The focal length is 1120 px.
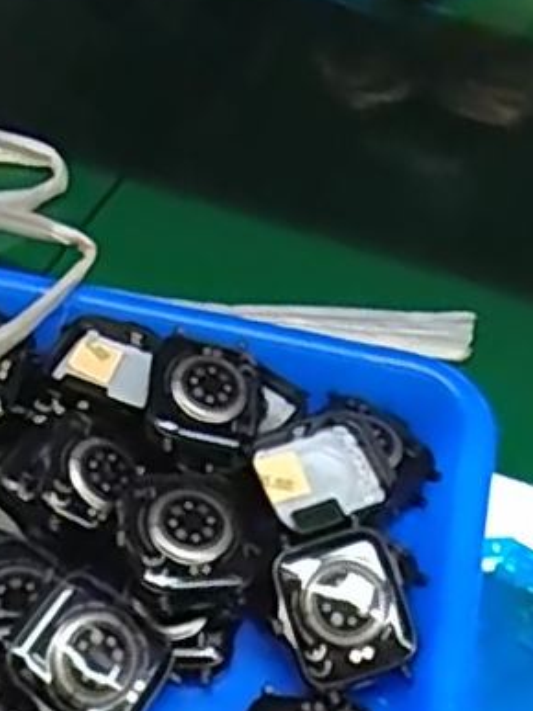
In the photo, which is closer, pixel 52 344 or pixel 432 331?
pixel 52 344

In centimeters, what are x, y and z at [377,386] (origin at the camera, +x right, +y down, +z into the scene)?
(3.8, 1.1, 38.6)

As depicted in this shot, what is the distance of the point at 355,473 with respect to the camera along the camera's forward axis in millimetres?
359

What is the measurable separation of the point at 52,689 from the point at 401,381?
152 millimetres

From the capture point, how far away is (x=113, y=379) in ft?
1.26

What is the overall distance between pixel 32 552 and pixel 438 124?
26.05 inches

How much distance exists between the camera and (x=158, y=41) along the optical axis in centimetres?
234.6

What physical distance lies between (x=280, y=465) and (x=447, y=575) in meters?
0.06

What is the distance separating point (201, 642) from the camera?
33.4 centimetres

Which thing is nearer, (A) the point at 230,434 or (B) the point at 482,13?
(A) the point at 230,434

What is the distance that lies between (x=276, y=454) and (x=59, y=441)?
6.7cm

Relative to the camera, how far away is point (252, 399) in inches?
14.45

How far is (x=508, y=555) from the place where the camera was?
1.225 ft

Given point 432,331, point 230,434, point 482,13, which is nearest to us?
point 230,434

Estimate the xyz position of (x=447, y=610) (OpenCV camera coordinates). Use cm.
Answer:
(5.3, 7.5, 33.1)

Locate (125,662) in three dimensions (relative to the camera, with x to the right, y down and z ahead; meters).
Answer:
(-0.038, 0.084, 0.313)

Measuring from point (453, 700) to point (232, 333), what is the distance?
0.14 metres

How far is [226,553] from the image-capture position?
33.4 centimetres

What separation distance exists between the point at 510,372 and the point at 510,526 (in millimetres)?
111

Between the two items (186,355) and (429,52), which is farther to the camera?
(429,52)

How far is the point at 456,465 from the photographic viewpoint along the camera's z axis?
1.195 feet

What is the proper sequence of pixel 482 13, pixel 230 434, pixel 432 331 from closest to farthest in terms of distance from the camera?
pixel 230 434 < pixel 432 331 < pixel 482 13

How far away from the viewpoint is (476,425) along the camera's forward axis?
1.214 feet
